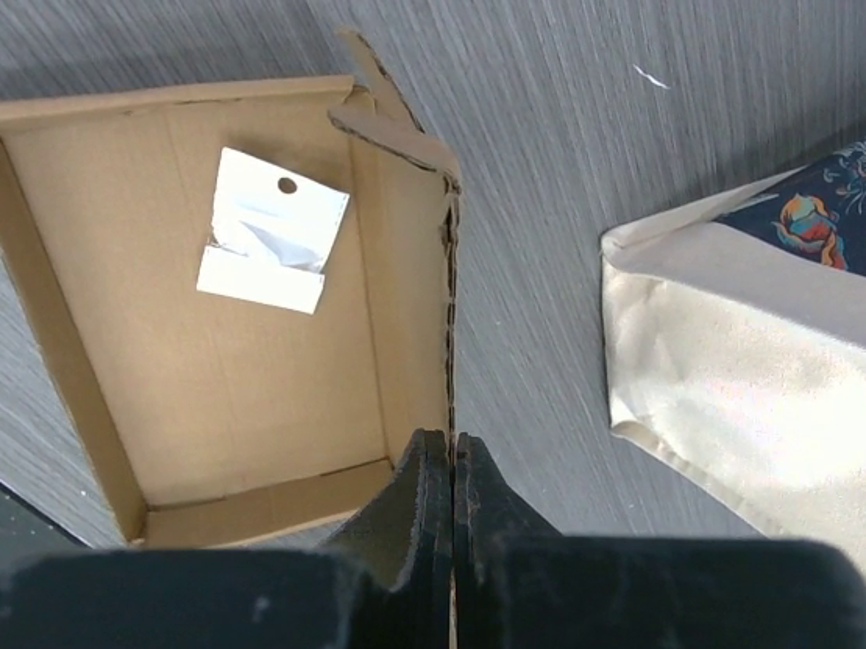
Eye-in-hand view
Q1. If the box at pixel x=237, y=422 is your reference, is the small white card at pixel x=276, y=219 up or down in this image?
a) down
b) up
A1. b) up

Q2. Does the small white card at pixel x=276, y=219 have a width larger than 30mm?
a) Yes
b) No
A2. a) Yes

Q3. Does the small white card at pixel x=276, y=219 need moving right or left to be centred horizontally in the frame?
a) left
b) right
A3. b) right

Q4. Considering only horizontal position, should the box at pixel x=237, y=422 be moved right or left to be centred in the frame?
a) left
b) right
A4. b) right

